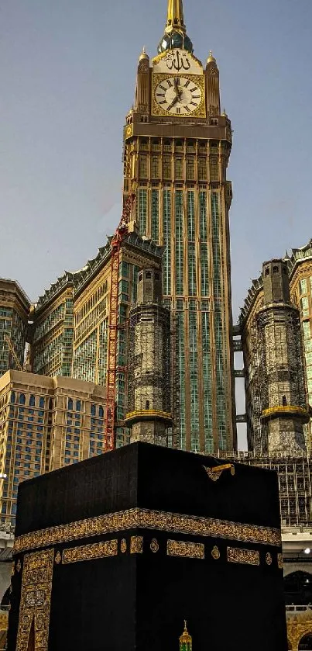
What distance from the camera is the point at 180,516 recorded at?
75.5ft

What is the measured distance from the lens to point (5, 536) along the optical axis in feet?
155

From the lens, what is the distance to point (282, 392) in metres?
79.4

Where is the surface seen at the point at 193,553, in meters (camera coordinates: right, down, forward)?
(1.08, 6.62, 22.80)

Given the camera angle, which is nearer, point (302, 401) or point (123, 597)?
point (123, 597)

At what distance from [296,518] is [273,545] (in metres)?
50.4

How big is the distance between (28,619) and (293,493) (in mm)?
52847

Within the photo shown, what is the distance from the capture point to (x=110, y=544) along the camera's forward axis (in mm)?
22688

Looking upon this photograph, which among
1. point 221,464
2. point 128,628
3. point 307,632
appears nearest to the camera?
point 128,628

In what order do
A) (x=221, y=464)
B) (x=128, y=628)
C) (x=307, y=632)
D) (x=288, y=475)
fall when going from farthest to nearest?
(x=288, y=475) → (x=307, y=632) → (x=221, y=464) → (x=128, y=628)

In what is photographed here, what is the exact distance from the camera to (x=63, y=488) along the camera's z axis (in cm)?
2583

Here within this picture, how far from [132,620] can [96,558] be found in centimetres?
301

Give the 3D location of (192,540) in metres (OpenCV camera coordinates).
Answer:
(1.07, 6.29, 22.97)

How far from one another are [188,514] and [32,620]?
656 cm

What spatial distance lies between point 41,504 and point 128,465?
572 centimetres

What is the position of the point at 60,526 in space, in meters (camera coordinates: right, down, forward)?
(-3.11, 6.55, 25.59)

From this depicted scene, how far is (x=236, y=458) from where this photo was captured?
78.6 metres

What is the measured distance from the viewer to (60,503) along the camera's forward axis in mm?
25984

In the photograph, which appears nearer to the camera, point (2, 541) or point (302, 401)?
point (2, 541)

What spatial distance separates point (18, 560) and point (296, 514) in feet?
162

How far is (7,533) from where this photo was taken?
4903 cm

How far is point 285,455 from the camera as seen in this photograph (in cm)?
7562

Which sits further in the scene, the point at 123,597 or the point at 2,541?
the point at 2,541
